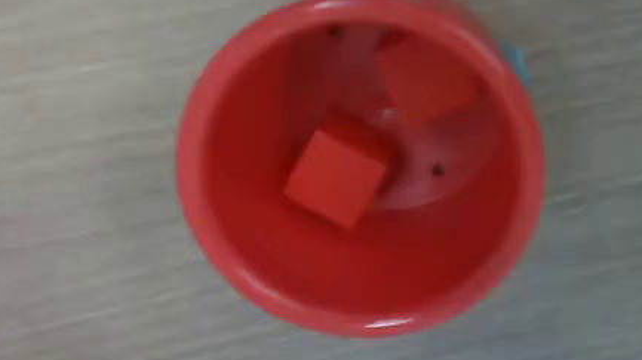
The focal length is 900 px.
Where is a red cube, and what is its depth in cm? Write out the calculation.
Pixel: (344, 166)
Edges: (316, 212), (366, 127)
Apparent size = sqrt((366 - 316)^2 + (212 - 127)^2) = 99 px
Actual size: about 3.2 cm
Depth = focal length * actual size / apparent size = 900 * 3.2 / 99 = 29.1 cm
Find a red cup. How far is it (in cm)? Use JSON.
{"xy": [452, 222], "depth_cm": 28.5}
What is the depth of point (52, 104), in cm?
31.1
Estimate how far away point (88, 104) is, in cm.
31.0
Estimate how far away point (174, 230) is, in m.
0.323
